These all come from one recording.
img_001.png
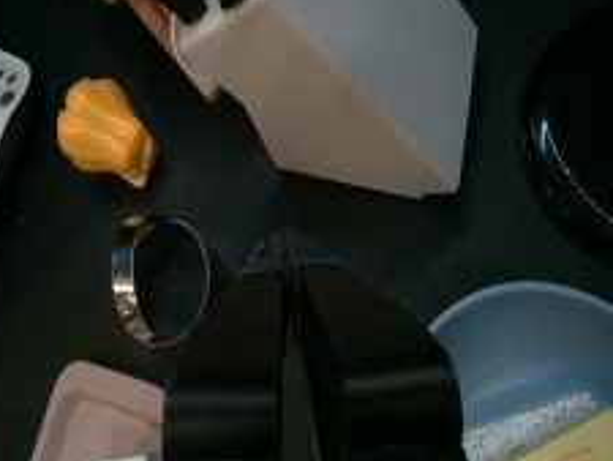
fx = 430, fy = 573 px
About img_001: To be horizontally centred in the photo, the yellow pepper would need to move right.
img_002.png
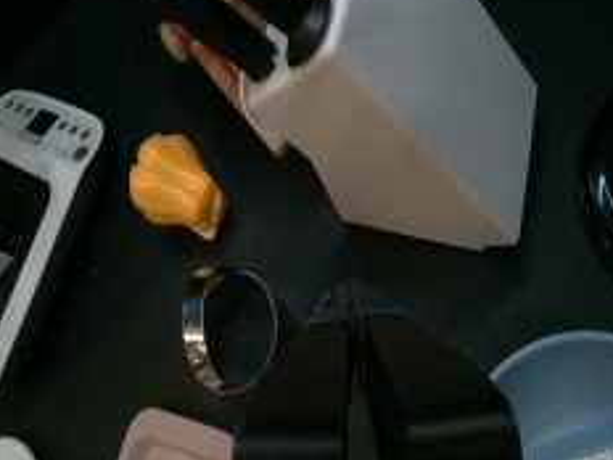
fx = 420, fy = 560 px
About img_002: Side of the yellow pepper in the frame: left.
